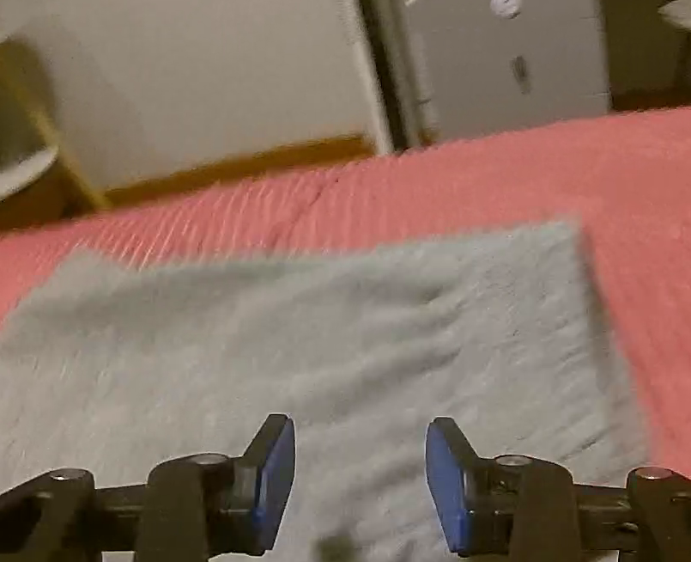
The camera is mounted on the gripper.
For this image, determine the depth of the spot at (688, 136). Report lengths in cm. 43.9 centimetres
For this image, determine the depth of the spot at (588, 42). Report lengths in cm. 125.3 centimetres
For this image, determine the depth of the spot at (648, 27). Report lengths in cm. 127.7 centimetres
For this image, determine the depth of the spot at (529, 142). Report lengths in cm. 49.4 centimetres
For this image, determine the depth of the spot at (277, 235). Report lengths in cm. 45.3 centimetres
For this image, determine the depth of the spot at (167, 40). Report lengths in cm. 176.3 centimetres
